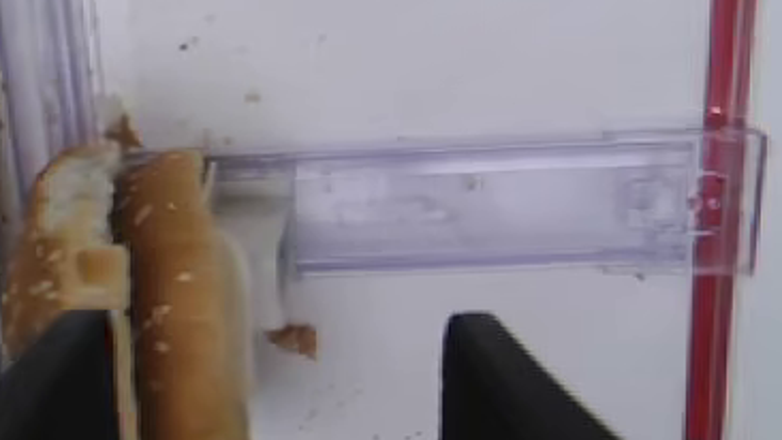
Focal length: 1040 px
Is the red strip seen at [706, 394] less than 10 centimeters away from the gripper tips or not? Nope.
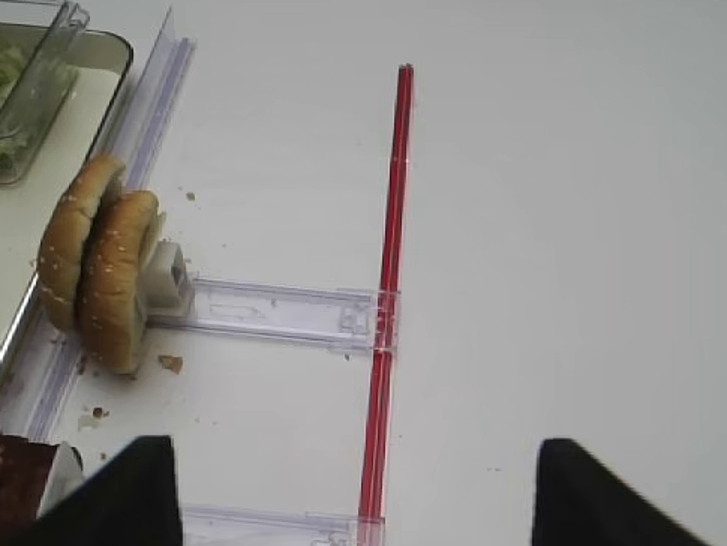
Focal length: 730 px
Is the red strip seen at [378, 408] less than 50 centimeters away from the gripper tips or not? Yep.
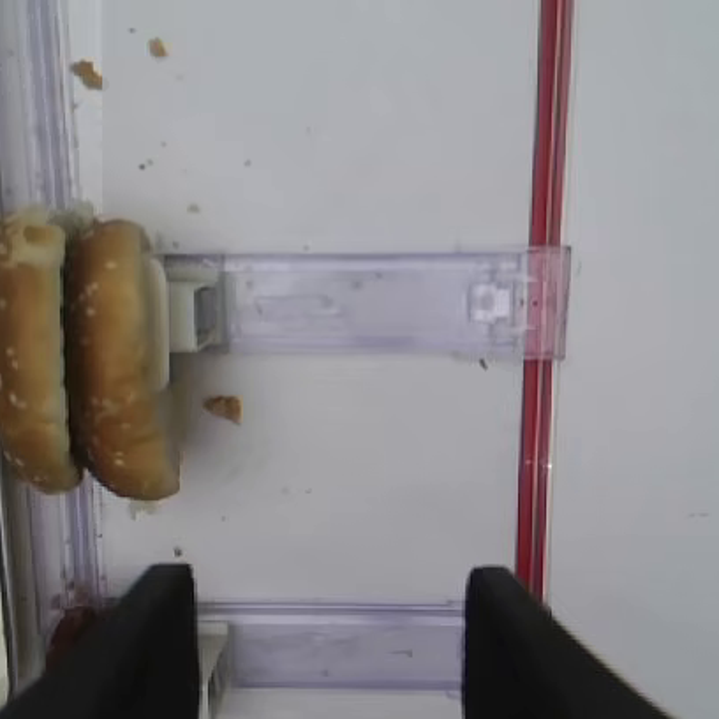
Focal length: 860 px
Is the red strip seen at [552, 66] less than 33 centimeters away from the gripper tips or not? Yep.
